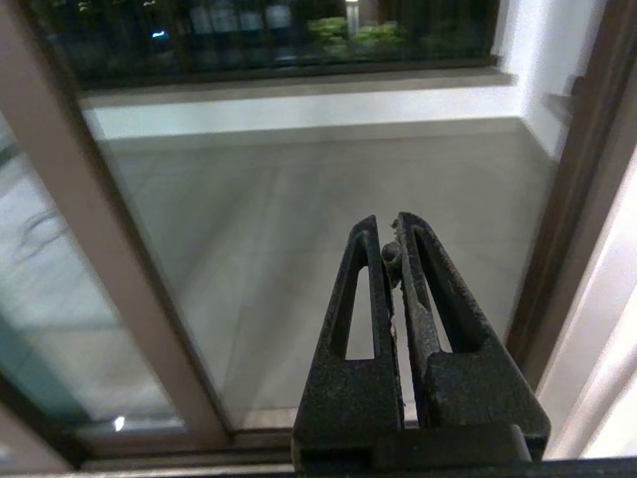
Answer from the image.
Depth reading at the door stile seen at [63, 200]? Approximately 567 mm.
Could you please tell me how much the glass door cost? I'm sorry, but the photo can't show what the door cost.
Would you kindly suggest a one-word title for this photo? Balcony
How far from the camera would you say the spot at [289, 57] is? Approximately 2367 mm.
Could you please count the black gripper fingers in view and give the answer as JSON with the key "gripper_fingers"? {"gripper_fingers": 2}
